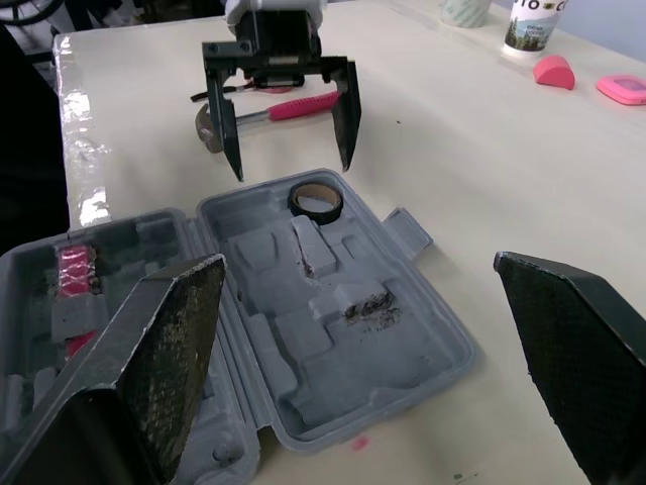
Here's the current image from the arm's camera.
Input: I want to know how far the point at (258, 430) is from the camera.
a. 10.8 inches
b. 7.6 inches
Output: b.
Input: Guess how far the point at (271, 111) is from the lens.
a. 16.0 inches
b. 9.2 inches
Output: a.
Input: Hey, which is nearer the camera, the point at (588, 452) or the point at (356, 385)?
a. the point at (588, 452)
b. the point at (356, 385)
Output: a.
